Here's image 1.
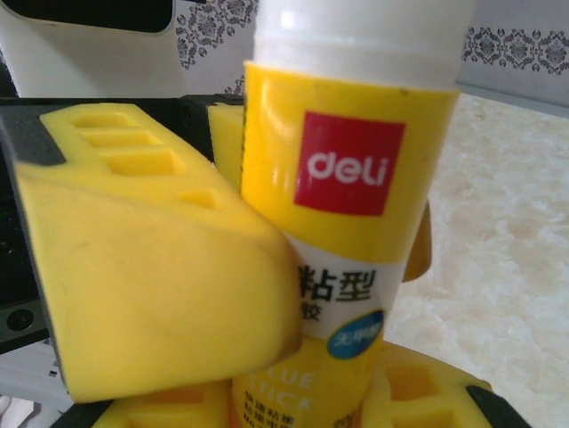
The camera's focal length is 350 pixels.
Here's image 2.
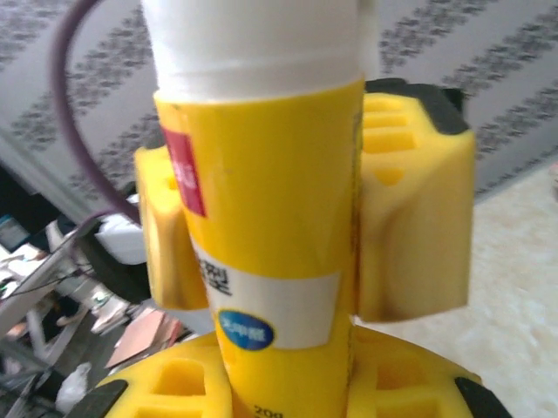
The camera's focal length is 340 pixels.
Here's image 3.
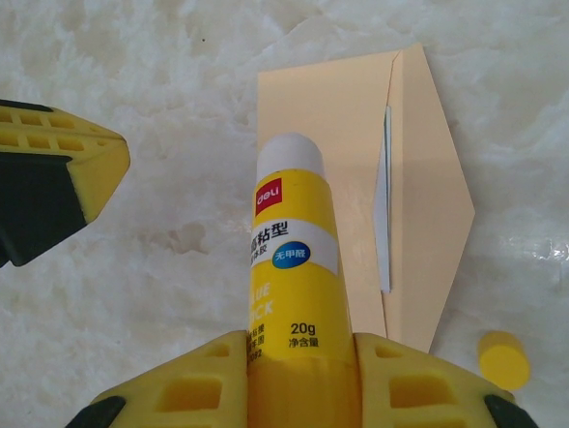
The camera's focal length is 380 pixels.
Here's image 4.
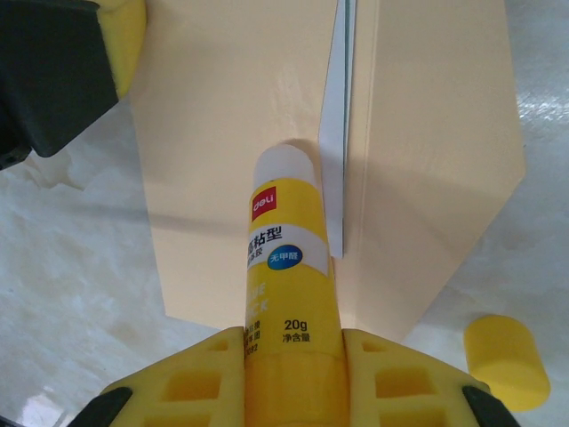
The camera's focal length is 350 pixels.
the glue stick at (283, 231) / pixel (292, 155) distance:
38 mm.
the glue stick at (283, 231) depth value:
95 mm.
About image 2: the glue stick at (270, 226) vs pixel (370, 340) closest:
The glue stick at (270, 226).
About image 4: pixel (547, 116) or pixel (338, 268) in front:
Pixel (547, 116).
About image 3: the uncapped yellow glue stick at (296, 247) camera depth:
92 mm.
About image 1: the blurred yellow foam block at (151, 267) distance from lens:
41 mm.
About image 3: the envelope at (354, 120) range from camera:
264 mm.
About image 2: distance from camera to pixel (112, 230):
340 mm.
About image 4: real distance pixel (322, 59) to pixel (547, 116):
77 mm.
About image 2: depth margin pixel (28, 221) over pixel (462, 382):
712 mm.
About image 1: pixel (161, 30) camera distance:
105 mm.
